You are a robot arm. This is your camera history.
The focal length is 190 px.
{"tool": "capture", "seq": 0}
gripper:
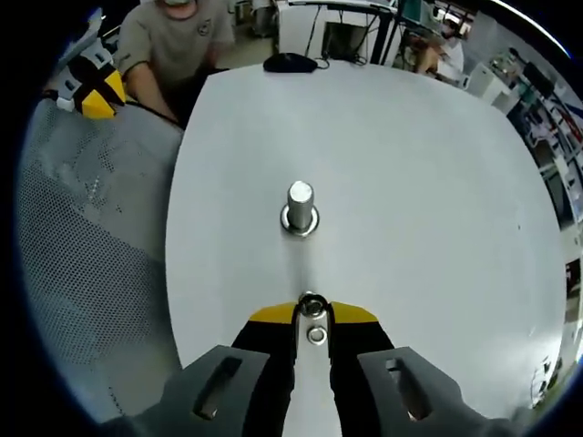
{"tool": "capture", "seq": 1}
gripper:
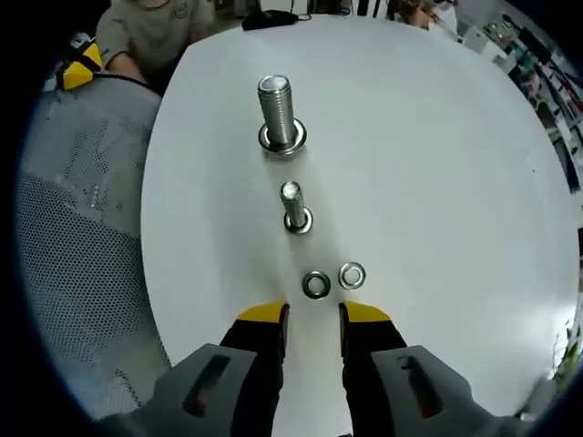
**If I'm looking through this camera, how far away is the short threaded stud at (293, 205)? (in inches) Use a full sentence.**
The short threaded stud at (293, 205) is at a depth of 3.4 in.

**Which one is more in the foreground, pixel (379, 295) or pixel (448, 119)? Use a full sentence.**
Of pixel (379, 295) and pixel (448, 119), nearest the camera position is pixel (379, 295).

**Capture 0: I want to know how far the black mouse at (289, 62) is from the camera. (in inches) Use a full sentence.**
Relative to the camera, the black mouse at (289, 62) sits at a depth of 11.8 in.

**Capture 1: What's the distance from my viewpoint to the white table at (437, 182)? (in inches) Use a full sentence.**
The camera is separated from the white table at (437, 182) by 5.8 in.

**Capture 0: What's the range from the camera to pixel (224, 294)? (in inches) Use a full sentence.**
The distance between the lens and pixel (224, 294) is 6.7 in.

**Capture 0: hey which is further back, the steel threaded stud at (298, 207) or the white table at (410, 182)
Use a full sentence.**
When the steel threaded stud at (298, 207) and the white table at (410, 182) are compared by camera distance, the farther is the white table.

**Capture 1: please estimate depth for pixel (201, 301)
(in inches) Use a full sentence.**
Pixel (201, 301) lies at roughly 5.0 in from the camera.

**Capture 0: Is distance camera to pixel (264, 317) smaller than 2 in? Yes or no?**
No

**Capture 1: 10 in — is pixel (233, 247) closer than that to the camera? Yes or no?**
Yes

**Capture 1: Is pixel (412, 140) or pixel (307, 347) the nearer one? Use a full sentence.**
Between pixel (412, 140) and pixel (307, 347), the lens is nearest to pixel (307, 347).

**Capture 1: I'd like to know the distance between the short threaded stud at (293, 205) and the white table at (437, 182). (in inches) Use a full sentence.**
The short threaded stud at (293, 205) and the white table at (437, 182) are 5.8 in apart.

